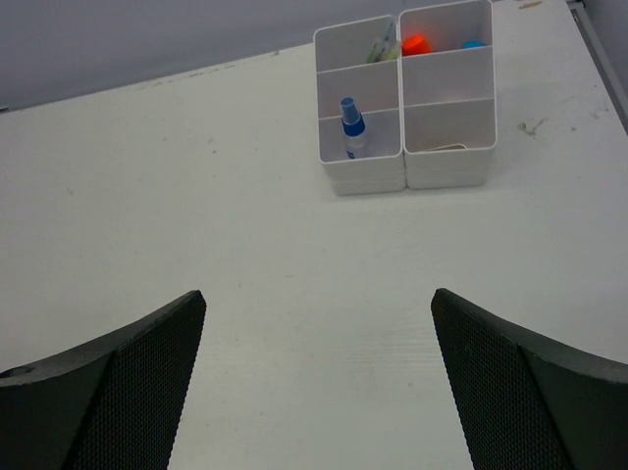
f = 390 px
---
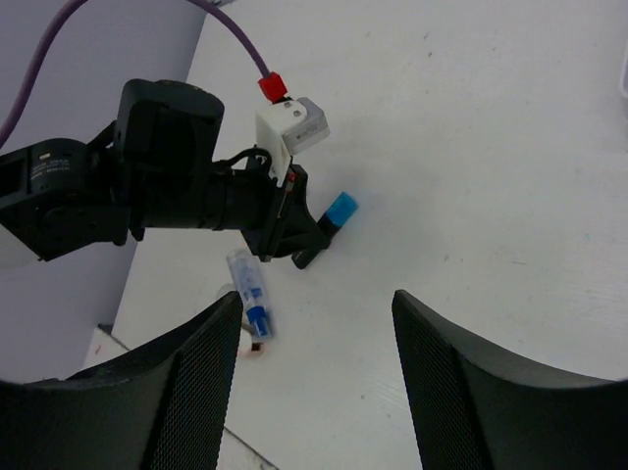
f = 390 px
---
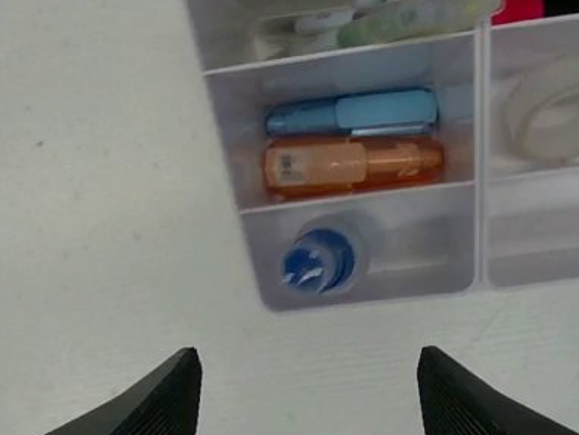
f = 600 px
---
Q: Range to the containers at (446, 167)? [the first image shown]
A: Around 42.4 centimeters.
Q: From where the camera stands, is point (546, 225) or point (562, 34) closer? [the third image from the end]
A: Point (546, 225).
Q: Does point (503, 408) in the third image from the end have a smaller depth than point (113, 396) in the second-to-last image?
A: No.
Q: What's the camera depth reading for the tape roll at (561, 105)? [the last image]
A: Around 27.3 centimeters.
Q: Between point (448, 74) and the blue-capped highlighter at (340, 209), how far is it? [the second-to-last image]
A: Around 18.1 centimeters.
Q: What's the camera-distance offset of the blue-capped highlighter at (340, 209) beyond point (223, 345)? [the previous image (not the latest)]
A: Around 31.5 centimeters.
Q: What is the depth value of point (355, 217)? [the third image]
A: Around 30.9 centimeters.
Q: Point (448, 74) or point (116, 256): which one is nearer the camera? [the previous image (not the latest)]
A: Point (448, 74).
